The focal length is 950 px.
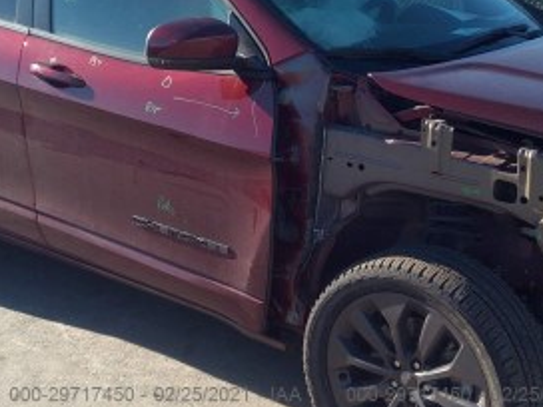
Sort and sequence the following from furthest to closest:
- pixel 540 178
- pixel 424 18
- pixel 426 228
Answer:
1. pixel 424 18
2. pixel 426 228
3. pixel 540 178

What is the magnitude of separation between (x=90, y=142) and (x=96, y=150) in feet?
0.13

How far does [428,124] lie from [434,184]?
181 mm

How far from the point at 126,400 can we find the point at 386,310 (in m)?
1.21

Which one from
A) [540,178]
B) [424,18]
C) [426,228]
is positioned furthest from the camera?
[424,18]

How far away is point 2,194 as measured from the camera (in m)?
4.08

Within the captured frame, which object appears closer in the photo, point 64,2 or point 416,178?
point 416,178

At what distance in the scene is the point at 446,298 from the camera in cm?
276

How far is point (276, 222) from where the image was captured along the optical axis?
125 inches

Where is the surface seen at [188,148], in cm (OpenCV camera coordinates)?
(-28, -19, 328)

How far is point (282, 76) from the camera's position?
10.1 feet

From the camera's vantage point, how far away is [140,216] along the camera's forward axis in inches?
140

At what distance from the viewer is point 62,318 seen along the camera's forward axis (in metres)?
4.33

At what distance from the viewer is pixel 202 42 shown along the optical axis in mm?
2993

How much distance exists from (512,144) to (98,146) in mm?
1577

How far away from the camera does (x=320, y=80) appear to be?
3.03 metres

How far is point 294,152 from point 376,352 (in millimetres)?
692

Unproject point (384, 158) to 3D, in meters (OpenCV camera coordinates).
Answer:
(0.35, -0.14, 2.89)

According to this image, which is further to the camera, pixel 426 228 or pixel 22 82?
pixel 22 82

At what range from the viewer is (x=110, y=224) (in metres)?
3.68

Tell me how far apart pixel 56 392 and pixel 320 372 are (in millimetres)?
1140

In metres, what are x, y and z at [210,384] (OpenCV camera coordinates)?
(-0.23, 0.70, 3.75)

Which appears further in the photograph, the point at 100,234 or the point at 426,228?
the point at 100,234
